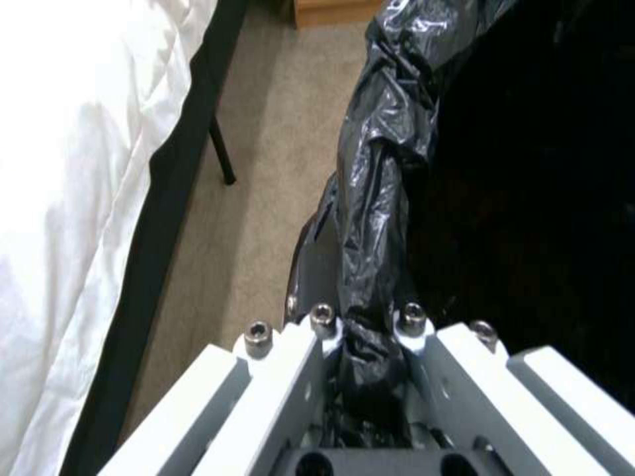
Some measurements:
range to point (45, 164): 8.2in.
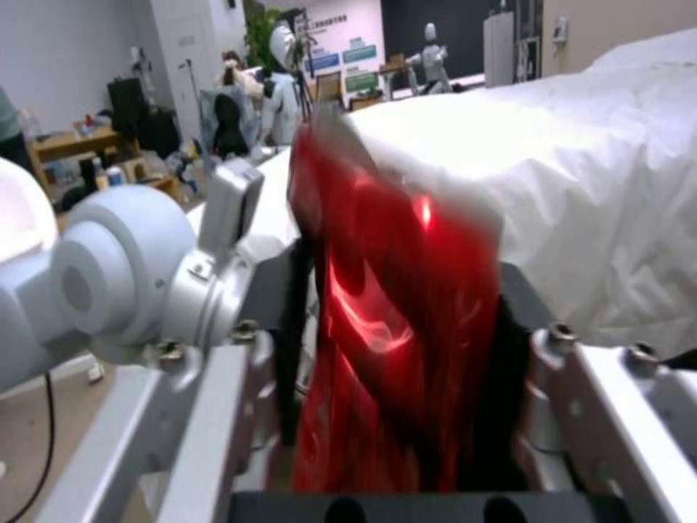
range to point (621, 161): 17.2in.
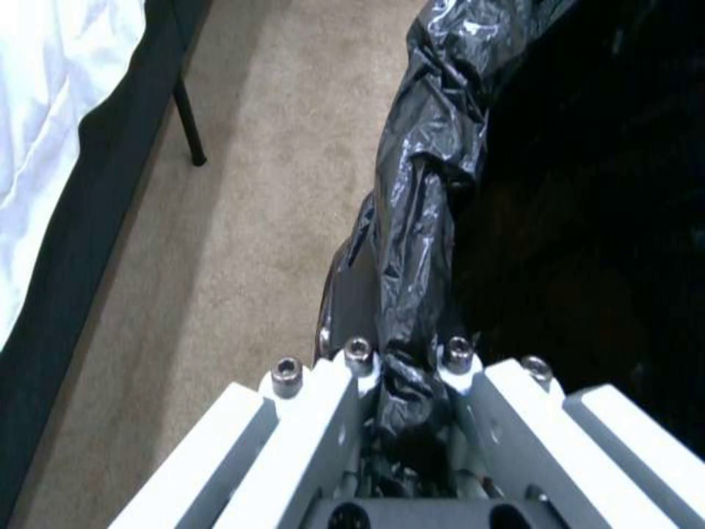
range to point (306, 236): 26.3in.
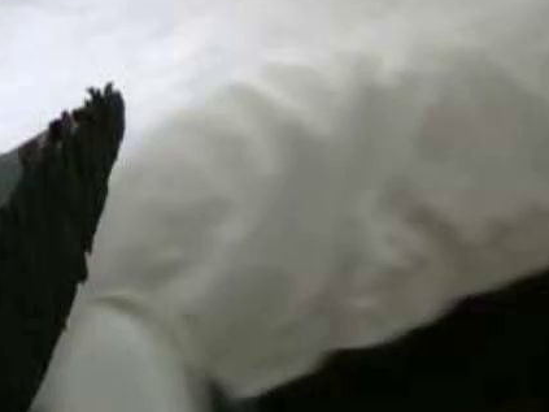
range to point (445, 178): 24.0in.
